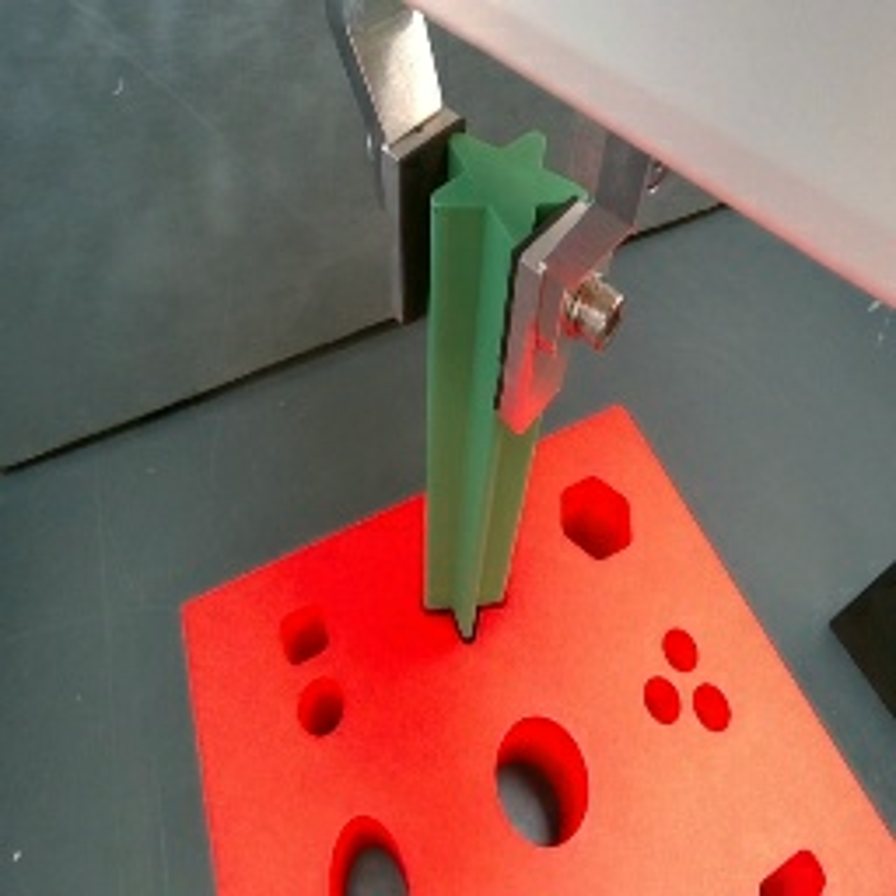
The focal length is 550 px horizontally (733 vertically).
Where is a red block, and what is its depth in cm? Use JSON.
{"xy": [383, 698], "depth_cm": 21.9}
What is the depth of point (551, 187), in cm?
12.4
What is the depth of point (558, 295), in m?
0.108
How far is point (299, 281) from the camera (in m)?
0.356
